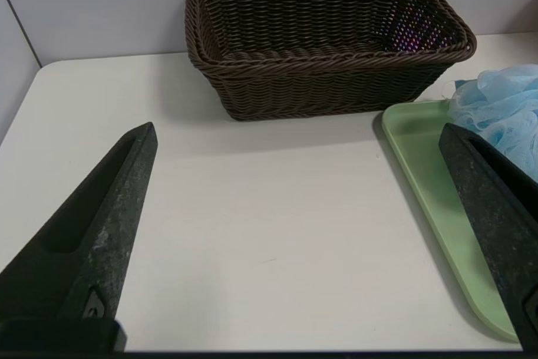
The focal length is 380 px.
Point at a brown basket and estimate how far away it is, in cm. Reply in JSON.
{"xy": [316, 42], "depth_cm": 54.0}
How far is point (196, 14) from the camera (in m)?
0.42
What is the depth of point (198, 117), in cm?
45.2
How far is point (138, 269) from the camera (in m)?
0.32
